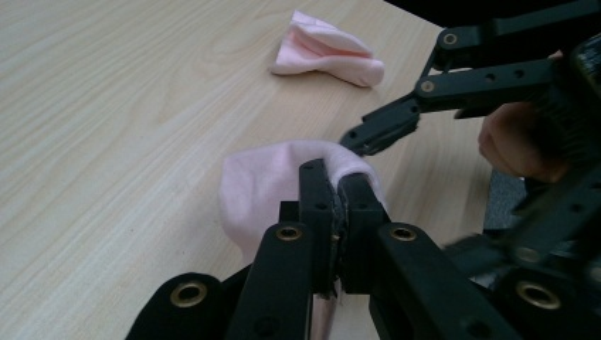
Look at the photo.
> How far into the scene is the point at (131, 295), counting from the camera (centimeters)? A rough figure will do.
Roughly 16 cm from the viewpoint.
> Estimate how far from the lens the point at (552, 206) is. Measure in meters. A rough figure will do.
Maybe 0.09 m.
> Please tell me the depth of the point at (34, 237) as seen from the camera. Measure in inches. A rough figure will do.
It's about 7 in away.
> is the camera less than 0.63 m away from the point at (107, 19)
yes
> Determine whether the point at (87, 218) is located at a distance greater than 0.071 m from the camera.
yes
